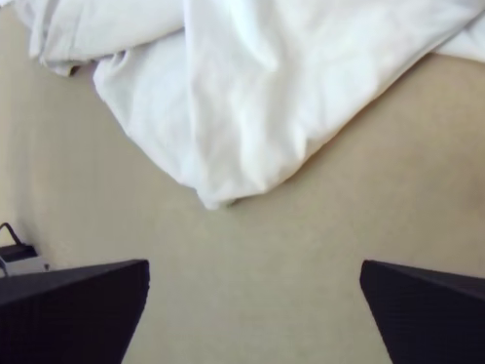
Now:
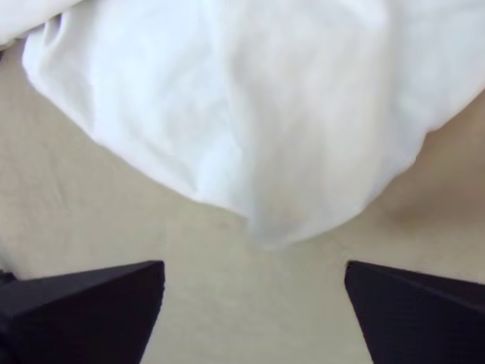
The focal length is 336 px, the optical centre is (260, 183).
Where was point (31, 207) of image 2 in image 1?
[68, 187]
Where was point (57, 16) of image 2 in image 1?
[123, 51]
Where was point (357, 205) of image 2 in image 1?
[261, 181]
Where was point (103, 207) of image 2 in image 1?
[121, 190]
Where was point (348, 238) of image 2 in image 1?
[271, 224]
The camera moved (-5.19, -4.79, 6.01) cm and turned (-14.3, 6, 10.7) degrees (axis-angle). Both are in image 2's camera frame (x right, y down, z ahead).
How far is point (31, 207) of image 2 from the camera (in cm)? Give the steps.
Same point in image 1: (68, 187)
Lens distortion: too large to triangulate
Depth by eye: about 21.9 cm
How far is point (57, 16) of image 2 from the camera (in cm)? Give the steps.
Same point in image 1: (123, 51)
Lens distortion: too large to triangulate
Depth by eye: about 12.4 cm
